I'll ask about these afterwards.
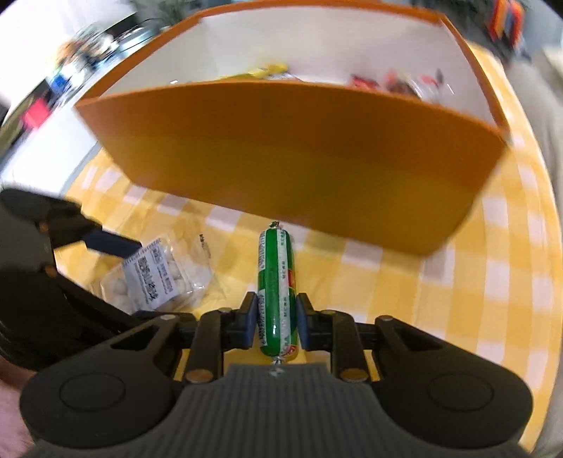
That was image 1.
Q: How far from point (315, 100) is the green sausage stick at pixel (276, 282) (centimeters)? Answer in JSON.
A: {"estimate_cm": 8.8}
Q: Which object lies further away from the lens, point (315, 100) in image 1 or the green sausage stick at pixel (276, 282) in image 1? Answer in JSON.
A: {"estimate": "green sausage stick at pixel (276, 282) in image 1"}
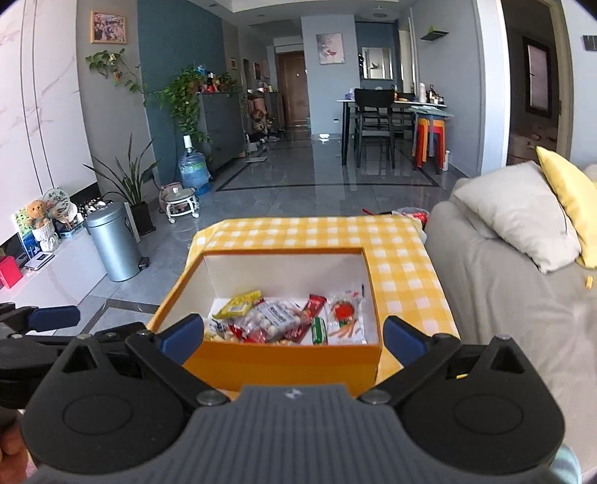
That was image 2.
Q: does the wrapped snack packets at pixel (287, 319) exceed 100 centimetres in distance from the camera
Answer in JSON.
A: {"estimate": false}
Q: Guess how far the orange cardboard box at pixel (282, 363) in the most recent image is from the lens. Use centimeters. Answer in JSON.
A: {"estimate_cm": 31.0}
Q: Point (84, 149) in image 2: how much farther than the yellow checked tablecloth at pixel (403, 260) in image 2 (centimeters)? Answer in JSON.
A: {"estimate_cm": 77.8}
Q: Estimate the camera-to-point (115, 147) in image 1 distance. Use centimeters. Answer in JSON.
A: {"estimate_cm": 18.8}
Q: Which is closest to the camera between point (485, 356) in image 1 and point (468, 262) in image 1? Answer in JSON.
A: {"estimate": "point (485, 356) in image 1"}
